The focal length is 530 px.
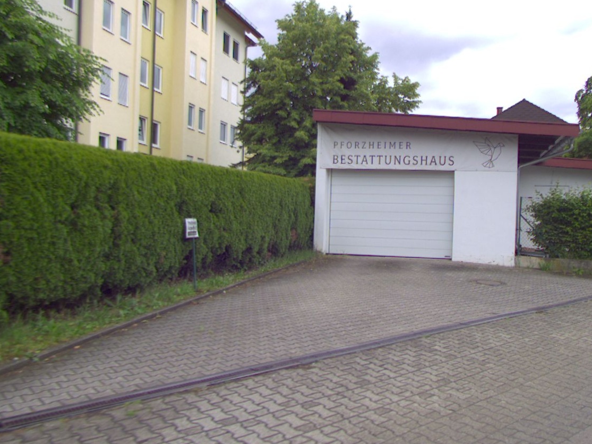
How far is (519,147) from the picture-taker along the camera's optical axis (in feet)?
54.5

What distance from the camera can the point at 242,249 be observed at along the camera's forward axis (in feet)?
35.5

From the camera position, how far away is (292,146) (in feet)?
81.7

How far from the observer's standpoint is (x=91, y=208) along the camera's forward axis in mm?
6219

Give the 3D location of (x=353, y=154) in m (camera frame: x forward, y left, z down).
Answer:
(15.37, -1.70, -1.90)

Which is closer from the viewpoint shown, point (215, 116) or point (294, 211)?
point (294, 211)

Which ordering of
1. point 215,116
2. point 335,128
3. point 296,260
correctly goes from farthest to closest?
point 215,116, point 335,128, point 296,260

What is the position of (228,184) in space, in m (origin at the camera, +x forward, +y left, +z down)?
(9.92, 1.25, -0.68)

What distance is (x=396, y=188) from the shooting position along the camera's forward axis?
15339mm

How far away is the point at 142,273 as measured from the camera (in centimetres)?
739

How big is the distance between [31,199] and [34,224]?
24cm

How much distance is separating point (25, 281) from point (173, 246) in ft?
9.46

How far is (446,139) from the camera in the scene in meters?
14.7

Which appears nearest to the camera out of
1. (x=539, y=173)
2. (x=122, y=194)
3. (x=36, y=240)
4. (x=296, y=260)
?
(x=36, y=240)

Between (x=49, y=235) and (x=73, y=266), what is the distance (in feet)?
1.88

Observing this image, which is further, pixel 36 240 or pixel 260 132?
pixel 260 132

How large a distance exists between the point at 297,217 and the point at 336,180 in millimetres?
2559

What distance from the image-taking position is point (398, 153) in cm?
1502

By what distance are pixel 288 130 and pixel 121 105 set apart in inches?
300

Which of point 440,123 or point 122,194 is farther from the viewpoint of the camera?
point 440,123

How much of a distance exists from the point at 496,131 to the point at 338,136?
4.45m

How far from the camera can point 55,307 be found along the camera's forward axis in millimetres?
6326

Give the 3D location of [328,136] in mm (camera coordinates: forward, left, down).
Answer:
(15621, -993, -2439)
